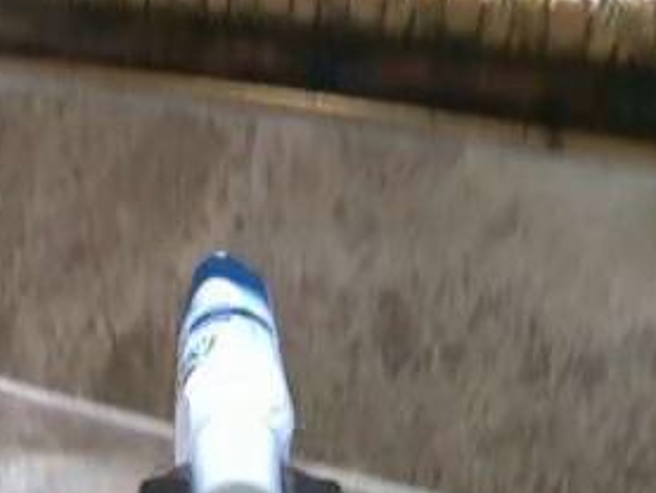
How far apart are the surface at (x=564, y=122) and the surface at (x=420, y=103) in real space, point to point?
Close to 0.058 m.
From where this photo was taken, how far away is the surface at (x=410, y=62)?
0.336 m or so.
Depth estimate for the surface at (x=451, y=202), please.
The depth is 0.345 m.
